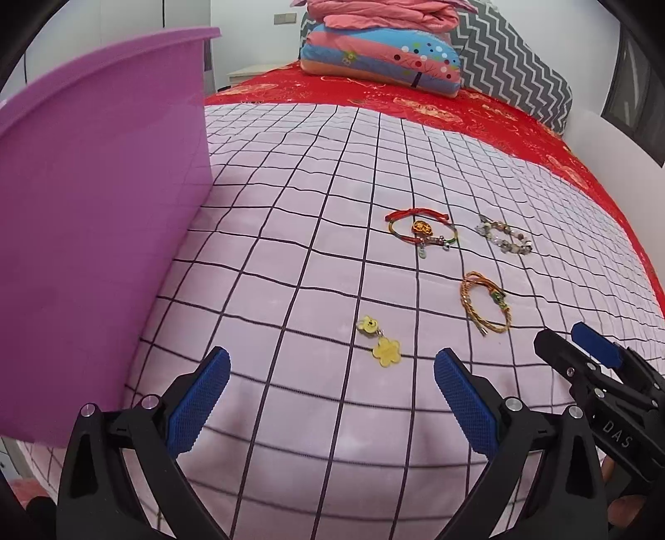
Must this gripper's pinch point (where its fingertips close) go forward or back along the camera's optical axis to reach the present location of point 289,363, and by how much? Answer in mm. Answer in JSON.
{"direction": "forward", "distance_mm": 24}

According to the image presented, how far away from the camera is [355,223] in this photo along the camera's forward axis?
0.23 meters

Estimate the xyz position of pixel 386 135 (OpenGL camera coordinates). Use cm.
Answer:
(9.0, 24.2, -38.0)

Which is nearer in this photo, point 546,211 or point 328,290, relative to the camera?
point 328,290

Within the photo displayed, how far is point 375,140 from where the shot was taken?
0.36 metres

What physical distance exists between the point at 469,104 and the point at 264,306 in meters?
1.18

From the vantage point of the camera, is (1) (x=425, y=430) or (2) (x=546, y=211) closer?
(1) (x=425, y=430)

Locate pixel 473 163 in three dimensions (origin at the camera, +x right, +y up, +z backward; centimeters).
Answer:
(25.2, 20.6, -37.3)

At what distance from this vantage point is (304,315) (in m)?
0.18

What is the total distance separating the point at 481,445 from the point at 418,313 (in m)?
0.13

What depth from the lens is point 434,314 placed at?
188mm

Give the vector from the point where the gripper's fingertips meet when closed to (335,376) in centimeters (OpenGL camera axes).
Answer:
(0.2, -2.8, -2.3)

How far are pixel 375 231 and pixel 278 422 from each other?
7.01 inches

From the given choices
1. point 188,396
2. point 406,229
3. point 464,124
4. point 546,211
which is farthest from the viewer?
point 464,124

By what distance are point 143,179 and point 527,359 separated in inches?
12.97

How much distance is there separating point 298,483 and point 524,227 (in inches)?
15.06

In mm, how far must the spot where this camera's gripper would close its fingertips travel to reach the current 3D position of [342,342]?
39

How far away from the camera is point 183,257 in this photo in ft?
0.64

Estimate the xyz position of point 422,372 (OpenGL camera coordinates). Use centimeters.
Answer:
(6.2, -6.5, -16.0)

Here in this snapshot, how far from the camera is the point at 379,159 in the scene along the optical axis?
321 mm

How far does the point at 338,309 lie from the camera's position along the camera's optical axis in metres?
0.18

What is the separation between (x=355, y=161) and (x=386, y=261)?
16.7 cm

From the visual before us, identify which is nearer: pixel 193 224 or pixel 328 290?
pixel 328 290

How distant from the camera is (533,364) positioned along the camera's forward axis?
162 mm

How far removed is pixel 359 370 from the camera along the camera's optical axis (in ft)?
0.52

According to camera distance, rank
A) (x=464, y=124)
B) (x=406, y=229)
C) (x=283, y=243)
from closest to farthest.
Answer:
1. (x=283, y=243)
2. (x=406, y=229)
3. (x=464, y=124)

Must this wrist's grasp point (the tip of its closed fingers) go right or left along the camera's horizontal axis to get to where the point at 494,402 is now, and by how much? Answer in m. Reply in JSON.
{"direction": "right", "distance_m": 0.055}
